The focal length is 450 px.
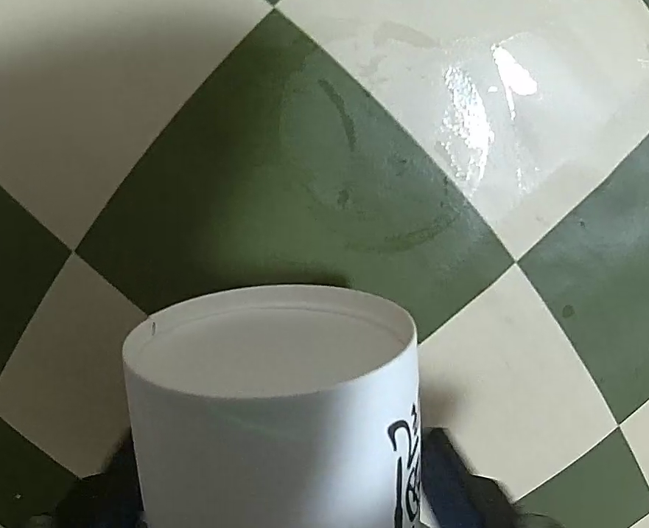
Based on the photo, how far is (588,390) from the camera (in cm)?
15.4

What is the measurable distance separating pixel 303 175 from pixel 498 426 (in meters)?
0.119

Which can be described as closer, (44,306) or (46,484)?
(44,306)

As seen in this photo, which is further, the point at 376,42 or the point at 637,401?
the point at 637,401

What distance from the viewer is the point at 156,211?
126mm

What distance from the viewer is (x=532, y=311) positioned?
14.3cm

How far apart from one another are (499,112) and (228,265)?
0.300 ft

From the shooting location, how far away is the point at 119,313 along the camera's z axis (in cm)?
13.8

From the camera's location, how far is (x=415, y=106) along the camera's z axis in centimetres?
11.9

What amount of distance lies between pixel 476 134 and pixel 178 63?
0.085 meters

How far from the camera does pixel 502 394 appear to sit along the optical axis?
0.155 m

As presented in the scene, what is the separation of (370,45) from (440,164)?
0.038 m

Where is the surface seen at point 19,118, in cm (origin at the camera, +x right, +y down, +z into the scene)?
(-9.2, -4.8, 11.2)

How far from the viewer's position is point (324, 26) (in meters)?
0.110

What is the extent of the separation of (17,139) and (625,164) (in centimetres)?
19.4

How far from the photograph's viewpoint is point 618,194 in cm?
12.7

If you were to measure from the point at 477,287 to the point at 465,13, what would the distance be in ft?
0.273

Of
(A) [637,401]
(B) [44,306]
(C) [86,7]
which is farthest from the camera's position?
(A) [637,401]

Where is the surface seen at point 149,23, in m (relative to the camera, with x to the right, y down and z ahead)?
(-0.046, -0.068, 0.107)

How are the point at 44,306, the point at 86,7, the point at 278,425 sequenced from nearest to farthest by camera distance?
1. the point at 278,425
2. the point at 86,7
3. the point at 44,306

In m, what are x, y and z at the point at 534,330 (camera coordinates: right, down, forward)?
(0.074, 0.021, 0.146)

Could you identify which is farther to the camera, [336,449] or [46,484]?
[46,484]

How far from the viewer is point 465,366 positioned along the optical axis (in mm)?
150
